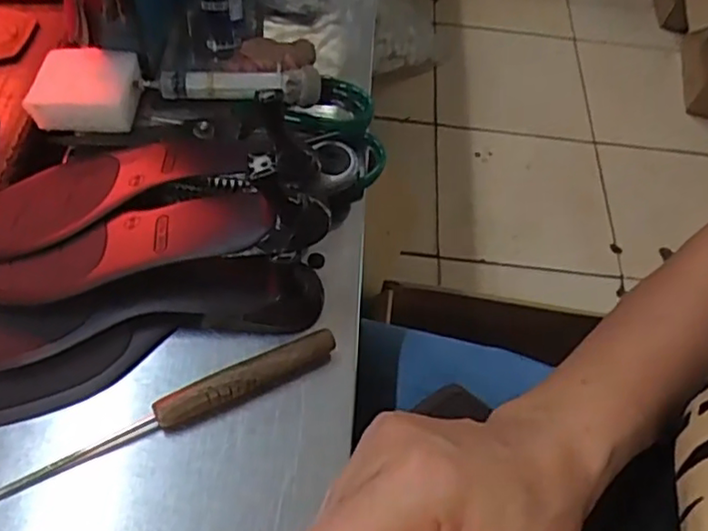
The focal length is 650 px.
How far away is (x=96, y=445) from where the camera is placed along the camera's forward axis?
1.028ft

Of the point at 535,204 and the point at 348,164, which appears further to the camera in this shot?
the point at 535,204

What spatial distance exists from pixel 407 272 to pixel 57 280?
1.129 m

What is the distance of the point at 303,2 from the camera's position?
0.514 m

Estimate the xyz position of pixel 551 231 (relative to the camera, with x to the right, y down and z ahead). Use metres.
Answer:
(0.504, -0.087, 1.695)

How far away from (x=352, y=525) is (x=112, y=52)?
0.354 meters

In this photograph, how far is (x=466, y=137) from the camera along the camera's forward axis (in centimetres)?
166.6

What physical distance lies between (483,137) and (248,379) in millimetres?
1445

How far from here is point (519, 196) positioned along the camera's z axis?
1661 mm

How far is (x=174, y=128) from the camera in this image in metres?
0.430

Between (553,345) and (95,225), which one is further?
(553,345)

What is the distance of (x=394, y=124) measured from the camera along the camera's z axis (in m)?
1.643

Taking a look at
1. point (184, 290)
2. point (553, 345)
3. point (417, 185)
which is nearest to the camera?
point (184, 290)

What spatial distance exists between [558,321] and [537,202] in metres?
0.674

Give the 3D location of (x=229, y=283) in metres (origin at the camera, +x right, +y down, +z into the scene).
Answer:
(-0.067, 0.010, 0.343)

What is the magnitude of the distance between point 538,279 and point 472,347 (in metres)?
1.008

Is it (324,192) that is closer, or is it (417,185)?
(324,192)

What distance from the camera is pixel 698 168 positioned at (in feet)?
5.478

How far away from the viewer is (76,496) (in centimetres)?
29.9

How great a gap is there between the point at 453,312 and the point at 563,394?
2.505 feet

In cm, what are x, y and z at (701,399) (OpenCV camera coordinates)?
(12.5, 4.8, 24.0)

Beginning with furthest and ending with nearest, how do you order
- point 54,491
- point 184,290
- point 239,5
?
point 239,5 → point 184,290 → point 54,491

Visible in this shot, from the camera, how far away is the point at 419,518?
0.215 metres
